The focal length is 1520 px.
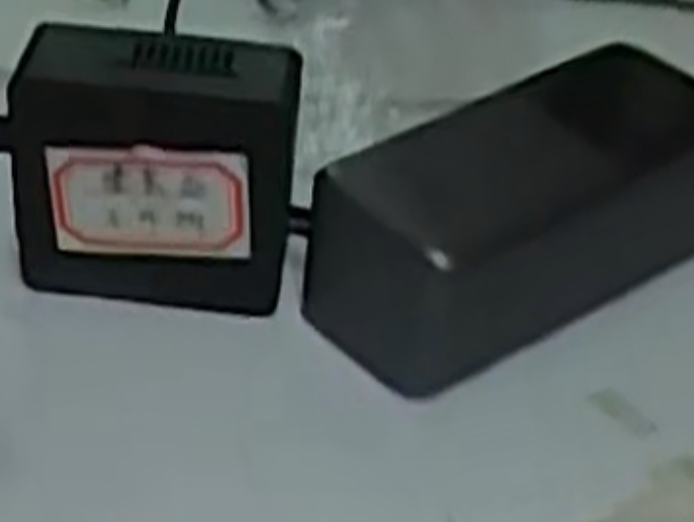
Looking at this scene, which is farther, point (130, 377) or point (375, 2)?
point (375, 2)

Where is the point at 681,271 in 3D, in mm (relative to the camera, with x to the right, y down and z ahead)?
(103, 4, 487)

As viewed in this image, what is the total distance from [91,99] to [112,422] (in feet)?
0.312

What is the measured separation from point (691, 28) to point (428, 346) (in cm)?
23.8

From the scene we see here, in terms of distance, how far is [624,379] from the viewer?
437 millimetres

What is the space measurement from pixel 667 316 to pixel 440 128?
0.090 metres

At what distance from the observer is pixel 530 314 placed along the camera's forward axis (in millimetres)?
442

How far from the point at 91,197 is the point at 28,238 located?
0.024 meters

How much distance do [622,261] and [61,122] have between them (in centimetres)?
17.0

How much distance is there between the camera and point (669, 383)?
0.441m

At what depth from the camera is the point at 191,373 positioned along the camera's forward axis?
0.442 m

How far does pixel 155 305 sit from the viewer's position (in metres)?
0.444

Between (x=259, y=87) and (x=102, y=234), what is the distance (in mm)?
65

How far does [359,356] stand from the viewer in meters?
0.436

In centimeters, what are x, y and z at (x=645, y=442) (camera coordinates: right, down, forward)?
(8.0, 4.9, 42.0)

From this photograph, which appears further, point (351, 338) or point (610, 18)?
point (610, 18)

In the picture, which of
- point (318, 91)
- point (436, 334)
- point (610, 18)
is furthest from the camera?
point (610, 18)

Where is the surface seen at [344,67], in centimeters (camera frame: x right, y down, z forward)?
(-0.2, -6.5, 52.8)

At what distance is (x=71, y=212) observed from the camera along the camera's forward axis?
428mm

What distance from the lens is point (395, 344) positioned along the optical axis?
1.396 feet

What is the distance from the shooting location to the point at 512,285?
423 millimetres

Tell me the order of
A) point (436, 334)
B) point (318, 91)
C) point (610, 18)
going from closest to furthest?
point (436, 334) < point (318, 91) < point (610, 18)
